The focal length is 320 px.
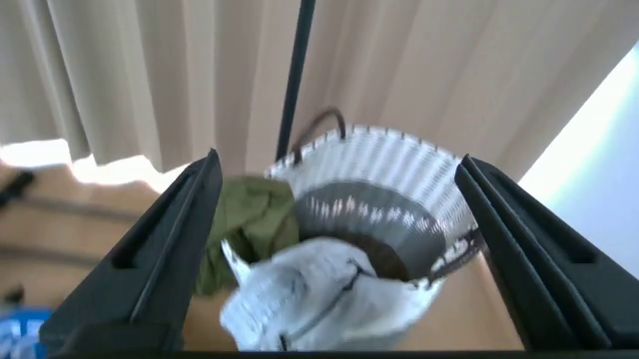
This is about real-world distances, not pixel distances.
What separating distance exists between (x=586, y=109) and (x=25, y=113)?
56.76 inches

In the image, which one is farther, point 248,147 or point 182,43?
point 248,147

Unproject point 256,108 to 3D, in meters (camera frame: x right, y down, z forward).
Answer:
(-0.169, -0.202, 0.898)

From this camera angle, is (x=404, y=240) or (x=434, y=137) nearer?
(x=404, y=240)

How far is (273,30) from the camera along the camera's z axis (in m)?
0.753

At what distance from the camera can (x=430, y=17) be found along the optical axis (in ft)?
2.499

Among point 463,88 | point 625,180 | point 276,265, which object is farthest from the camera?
point 463,88

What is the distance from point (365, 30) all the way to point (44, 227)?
0.941 meters

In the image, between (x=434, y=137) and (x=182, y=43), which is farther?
(x=434, y=137)

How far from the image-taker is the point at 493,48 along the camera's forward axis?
0.822 metres

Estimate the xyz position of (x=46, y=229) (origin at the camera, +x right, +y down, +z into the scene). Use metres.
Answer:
(-0.686, 0.123, 0.815)

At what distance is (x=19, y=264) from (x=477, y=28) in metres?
1.220

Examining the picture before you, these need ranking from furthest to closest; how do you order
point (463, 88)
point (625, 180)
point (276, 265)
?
1. point (463, 88)
2. point (625, 180)
3. point (276, 265)

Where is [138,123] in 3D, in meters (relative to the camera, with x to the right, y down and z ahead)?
(-0.513, -0.167, 0.925)

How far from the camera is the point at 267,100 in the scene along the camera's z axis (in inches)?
34.73

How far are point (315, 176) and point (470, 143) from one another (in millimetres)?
589

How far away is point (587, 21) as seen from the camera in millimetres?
748

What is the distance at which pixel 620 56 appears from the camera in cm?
71.9

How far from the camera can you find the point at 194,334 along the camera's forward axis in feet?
2.331

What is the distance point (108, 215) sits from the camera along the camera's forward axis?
2.875ft

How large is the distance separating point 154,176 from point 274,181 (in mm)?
657

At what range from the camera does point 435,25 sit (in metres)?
0.775

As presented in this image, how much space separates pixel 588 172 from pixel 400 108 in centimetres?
47.9
